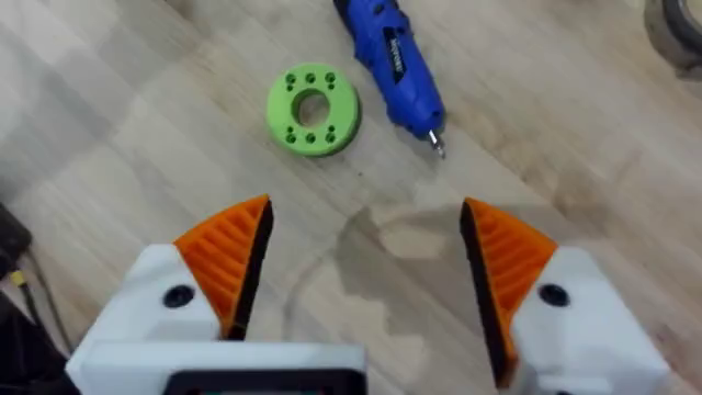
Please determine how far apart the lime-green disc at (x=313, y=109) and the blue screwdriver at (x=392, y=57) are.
94 millimeters
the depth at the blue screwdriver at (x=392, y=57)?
344 millimeters
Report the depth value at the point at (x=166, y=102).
418 millimeters
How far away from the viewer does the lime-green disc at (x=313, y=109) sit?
393 millimeters
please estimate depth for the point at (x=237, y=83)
408 millimeters
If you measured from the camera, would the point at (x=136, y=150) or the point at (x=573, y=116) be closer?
the point at (x=573, y=116)
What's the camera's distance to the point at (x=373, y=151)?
388 millimeters
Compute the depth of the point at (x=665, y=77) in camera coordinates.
355 millimeters
